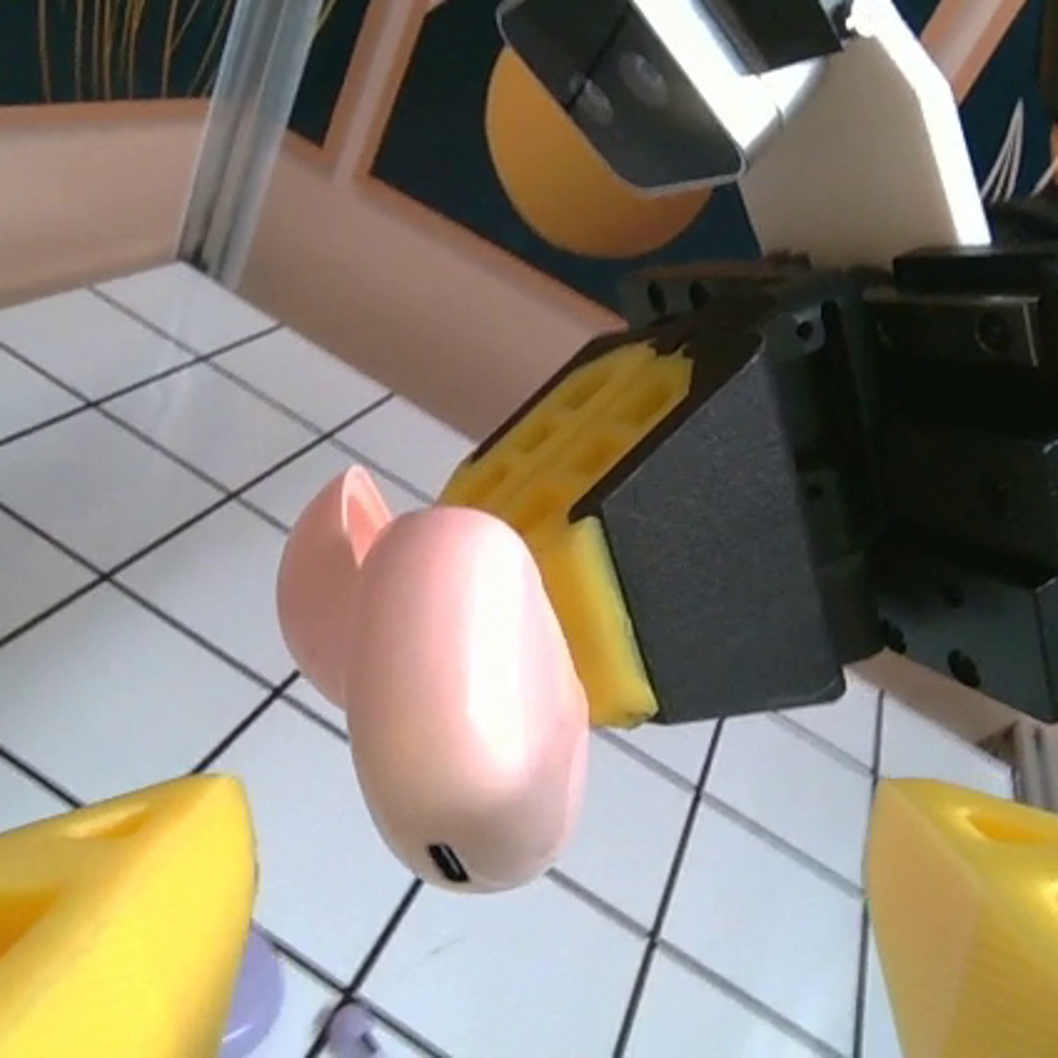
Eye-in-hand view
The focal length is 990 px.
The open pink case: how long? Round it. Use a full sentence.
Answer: The object referred to as the open pink case is roughly 6 centimetres long.
